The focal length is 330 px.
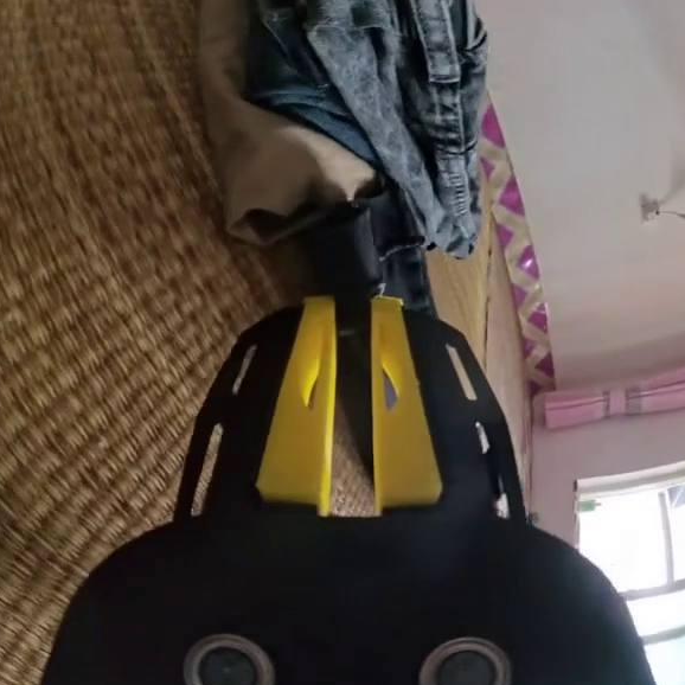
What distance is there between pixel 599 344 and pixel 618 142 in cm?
147.9

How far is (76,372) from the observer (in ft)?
0.332

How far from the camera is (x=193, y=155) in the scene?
149 mm

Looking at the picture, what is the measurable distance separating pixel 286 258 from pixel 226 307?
0.058 meters

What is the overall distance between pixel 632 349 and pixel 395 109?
290.6 centimetres

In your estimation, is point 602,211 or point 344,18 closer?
point 344,18

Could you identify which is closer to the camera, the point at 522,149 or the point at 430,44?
the point at 430,44

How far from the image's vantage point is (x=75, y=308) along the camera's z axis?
10.2 cm

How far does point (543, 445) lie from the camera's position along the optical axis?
86.66 inches

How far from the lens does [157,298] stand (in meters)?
0.133

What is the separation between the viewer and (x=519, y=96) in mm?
1397

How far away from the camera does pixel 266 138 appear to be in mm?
140

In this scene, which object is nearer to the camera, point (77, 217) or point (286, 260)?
point (77, 217)

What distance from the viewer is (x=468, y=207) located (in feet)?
0.989

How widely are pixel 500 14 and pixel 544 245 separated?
1475 mm

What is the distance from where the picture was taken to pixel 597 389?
2.120 metres

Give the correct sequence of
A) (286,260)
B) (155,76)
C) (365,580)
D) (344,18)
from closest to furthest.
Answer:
(365,580)
(344,18)
(155,76)
(286,260)

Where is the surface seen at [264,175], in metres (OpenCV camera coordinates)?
(-0.038, -0.079, 0.144)

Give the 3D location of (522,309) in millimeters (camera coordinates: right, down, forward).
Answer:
(1294, -207, 2189)

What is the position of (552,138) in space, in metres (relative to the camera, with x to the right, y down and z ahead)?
(1.240, -1.160, 1.467)

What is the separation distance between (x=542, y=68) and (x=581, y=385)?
2.391 m

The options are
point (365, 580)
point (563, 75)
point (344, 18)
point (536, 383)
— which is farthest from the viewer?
point (536, 383)

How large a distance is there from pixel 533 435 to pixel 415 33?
275.6cm
